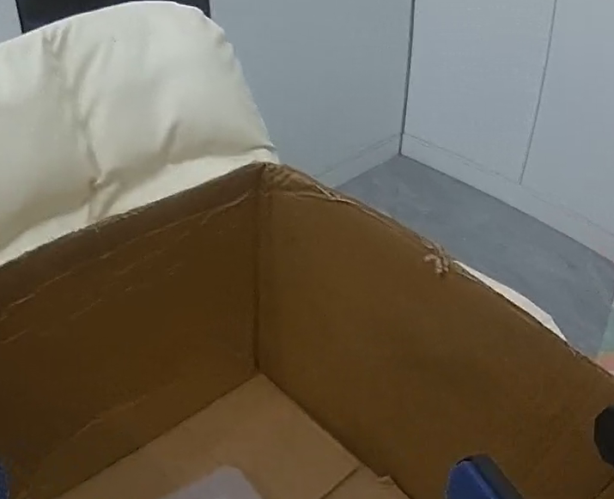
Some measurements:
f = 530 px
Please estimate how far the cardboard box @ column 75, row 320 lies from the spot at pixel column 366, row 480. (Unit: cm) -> About 25.7 cm, straight-line.
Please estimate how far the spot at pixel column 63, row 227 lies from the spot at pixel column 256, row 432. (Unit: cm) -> About 25.3 cm, straight-line.
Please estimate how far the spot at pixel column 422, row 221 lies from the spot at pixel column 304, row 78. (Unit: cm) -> About 50.3 cm, straight-line.
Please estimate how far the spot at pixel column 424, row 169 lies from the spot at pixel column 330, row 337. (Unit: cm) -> About 138.2 cm, straight-line.
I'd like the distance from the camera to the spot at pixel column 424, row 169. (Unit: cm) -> 167.0 cm, roughly.
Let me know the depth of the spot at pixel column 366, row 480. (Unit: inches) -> Maybe 15.5 in.
